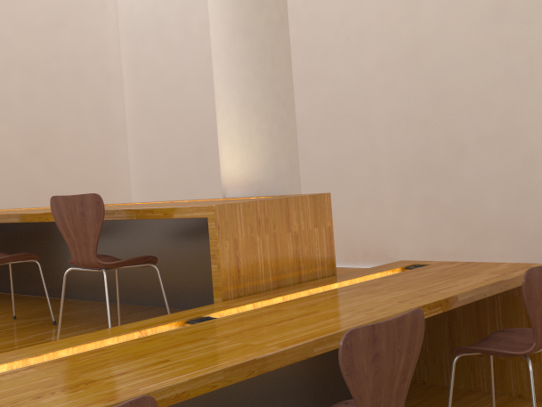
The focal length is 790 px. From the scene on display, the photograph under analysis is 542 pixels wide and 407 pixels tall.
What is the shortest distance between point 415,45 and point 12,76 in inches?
132

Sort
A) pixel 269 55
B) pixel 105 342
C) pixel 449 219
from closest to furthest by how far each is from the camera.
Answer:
pixel 105 342
pixel 269 55
pixel 449 219

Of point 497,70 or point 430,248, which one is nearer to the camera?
point 497,70

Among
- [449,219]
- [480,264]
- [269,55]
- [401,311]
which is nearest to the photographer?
[401,311]

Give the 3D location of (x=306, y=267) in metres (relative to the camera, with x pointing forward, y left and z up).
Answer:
(3.53, -0.16, -0.28)

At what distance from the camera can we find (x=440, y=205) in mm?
5315

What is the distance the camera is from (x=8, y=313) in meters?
4.64

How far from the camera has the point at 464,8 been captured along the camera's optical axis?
5093 millimetres

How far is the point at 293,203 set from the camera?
3478mm

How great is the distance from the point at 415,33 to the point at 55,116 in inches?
127

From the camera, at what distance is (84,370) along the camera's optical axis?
207 cm

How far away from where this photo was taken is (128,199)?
7.39 metres

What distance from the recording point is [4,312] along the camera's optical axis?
15.5ft

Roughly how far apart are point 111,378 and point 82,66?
216 inches

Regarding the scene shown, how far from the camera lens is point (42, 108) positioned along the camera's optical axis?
6.70m

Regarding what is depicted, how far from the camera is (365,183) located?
224 inches

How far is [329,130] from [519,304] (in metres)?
2.51

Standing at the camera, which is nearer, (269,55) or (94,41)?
(269,55)

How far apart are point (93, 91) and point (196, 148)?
3.84 ft

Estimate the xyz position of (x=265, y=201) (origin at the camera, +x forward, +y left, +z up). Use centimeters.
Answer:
(334, 2, 1)

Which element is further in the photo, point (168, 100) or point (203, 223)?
point (168, 100)

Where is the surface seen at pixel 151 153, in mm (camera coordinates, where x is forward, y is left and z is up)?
(7180, 1095, 458)

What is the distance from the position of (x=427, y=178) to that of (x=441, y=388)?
182 centimetres
